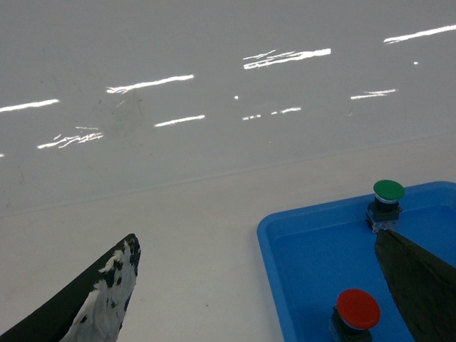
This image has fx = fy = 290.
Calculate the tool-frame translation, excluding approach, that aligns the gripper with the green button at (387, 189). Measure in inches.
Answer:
7.9 in right and 5.6 in down.
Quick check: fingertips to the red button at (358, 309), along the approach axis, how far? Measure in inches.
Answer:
3.6 in.
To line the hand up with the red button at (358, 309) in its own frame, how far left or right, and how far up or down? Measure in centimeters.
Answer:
10.8 cm right and 17.3 cm down.
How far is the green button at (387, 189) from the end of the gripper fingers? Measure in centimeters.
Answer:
35.2 cm.
